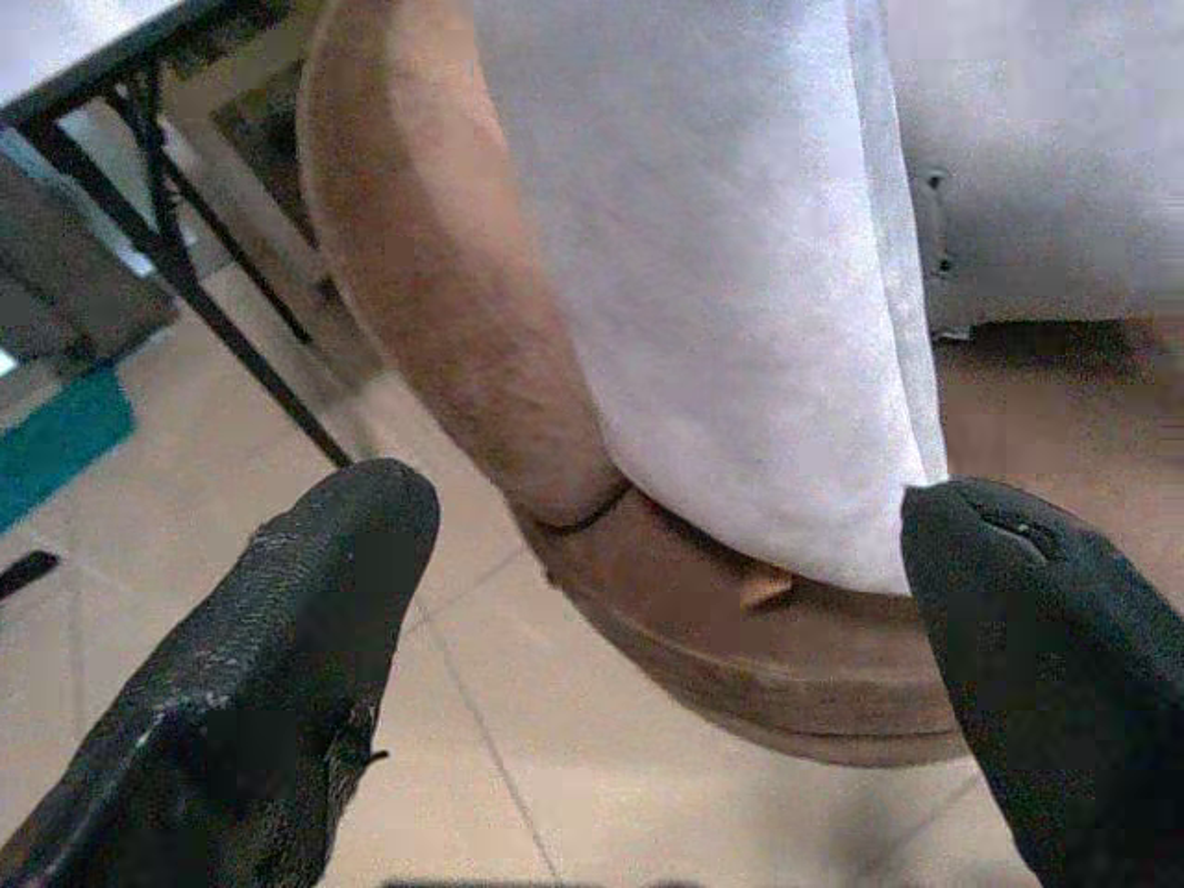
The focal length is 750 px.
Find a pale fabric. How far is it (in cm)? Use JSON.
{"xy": [705, 147], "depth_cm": 26.6}
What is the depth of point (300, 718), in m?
0.07
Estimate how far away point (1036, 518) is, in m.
0.08
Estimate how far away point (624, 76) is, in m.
0.27
